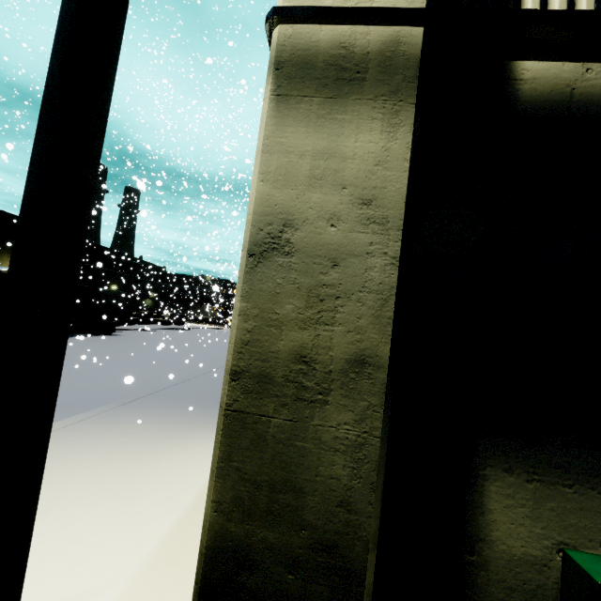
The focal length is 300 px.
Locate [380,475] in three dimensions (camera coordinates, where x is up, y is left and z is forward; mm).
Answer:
(-974, -446, 1671)

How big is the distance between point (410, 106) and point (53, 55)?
5.97ft

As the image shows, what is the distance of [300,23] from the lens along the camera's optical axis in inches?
75.4

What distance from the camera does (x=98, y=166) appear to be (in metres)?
1.45

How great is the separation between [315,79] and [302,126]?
314 millimetres

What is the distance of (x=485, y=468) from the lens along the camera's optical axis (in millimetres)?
1791

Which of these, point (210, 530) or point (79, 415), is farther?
point (79, 415)

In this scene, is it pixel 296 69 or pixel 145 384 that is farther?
pixel 145 384

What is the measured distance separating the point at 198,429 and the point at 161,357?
1284cm

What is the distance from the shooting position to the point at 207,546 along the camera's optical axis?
1703mm

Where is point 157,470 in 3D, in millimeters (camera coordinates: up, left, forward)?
(-3052, 2578, 5410)

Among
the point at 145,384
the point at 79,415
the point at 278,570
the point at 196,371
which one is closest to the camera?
the point at 278,570

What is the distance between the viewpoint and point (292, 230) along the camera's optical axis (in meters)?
1.81

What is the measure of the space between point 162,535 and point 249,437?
3.45 metres

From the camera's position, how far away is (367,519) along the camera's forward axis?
1633 mm

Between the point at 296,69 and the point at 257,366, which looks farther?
the point at 296,69

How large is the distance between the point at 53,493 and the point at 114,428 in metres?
2.60

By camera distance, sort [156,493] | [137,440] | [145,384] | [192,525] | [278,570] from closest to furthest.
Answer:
[278,570], [192,525], [156,493], [137,440], [145,384]

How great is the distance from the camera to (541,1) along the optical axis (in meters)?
2.00

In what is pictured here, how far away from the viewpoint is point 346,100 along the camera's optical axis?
185cm

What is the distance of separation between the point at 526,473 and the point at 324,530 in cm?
123

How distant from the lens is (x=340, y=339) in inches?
68.1

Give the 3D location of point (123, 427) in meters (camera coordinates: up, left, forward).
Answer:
(-2.99, 4.16, 7.05)
